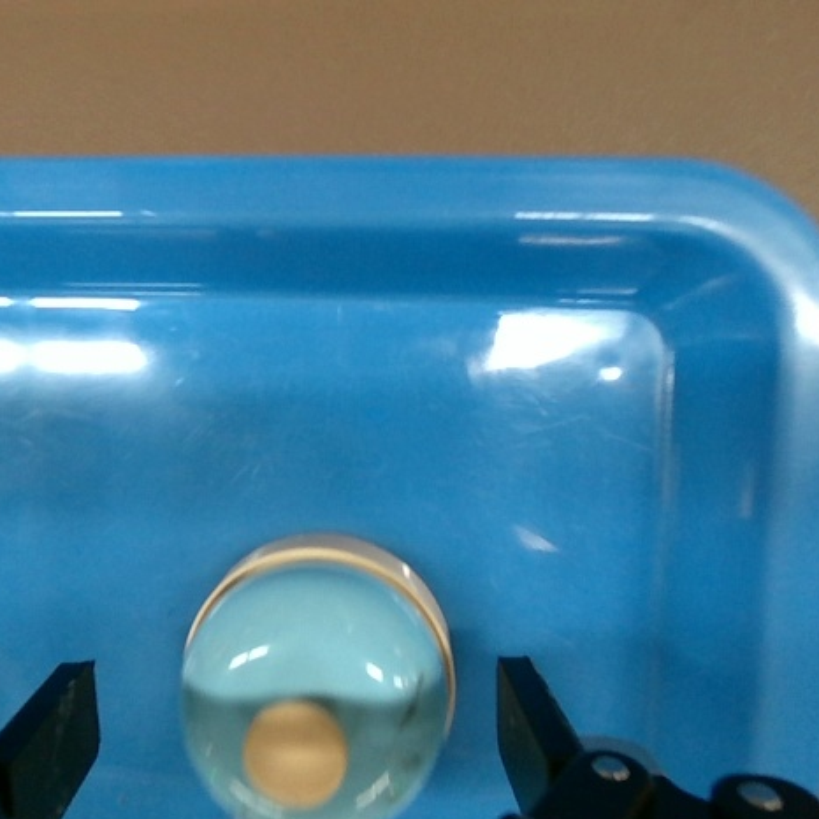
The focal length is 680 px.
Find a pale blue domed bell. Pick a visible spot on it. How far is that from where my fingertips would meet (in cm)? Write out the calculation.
Where the fingertips would meet: pixel (296, 672), depth ≈ 16.4 cm
Pale blue domed bell: pixel (318, 686), depth ≈ 13.1 cm
Forward = object depth − fingertip depth = 13.1 − 16.4 = -3.3 cm
Right of the fingertips ≈ 0.6 cm
Down from the fingertips ≈ -0.9 cm
Distance = √(forward² + right² + down²) = √((-3.3)² + 0.6² + (-0.9)²) = 3.5 cm
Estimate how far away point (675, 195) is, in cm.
12.5
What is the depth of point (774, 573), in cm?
13.3
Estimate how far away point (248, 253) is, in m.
0.145
